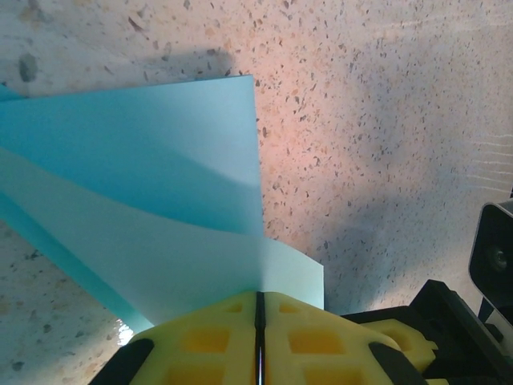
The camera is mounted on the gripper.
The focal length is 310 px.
Q: does the gripper's pointing line pass within 0.022m of the paper located at (151, 200)
A: No.
Q: After a 0.019m push forward along its pointing axis, is the end effector still shy of the paper located at (151, 200)?
A: No.
